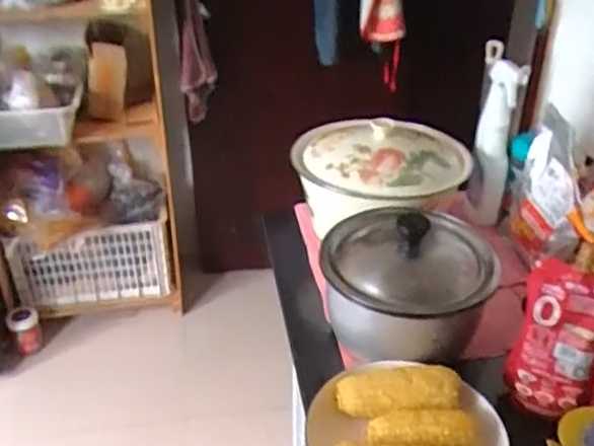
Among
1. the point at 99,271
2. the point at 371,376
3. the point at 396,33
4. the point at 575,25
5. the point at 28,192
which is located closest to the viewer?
the point at 371,376

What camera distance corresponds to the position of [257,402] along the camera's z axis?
5.372 feet

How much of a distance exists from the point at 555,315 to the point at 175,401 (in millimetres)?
1240

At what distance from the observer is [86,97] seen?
5.112 feet

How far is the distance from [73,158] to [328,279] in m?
1.102

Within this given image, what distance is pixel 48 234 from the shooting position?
1.647m

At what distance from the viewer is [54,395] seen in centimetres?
166.8

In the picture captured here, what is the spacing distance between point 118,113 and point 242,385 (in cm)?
79.4

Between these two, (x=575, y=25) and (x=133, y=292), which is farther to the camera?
(x=133, y=292)

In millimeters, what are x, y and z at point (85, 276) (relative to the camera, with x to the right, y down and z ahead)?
(-603, 152, 1780)

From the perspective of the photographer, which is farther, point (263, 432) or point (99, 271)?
point (99, 271)

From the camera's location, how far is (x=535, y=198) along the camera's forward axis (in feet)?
2.979

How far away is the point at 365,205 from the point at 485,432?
1.106 feet

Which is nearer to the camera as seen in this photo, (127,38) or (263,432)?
(127,38)

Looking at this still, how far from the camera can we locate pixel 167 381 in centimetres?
171.6

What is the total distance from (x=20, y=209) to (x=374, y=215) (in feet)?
3.672

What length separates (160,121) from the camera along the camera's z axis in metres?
1.627

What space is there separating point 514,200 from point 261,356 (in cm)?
101.7

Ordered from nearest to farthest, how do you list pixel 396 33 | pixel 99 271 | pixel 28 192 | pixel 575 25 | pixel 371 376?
pixel 371 376
pixel 575 25
pixel 396 33
pixel 28 192
pixel 99 271

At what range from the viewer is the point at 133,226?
1717 millimetres

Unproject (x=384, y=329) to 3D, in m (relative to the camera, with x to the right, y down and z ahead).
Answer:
(0.096, 0.117, 0.685)

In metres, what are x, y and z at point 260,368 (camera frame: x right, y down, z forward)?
(-0.103, 0.406, 1.742)

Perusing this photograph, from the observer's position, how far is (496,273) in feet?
2.322
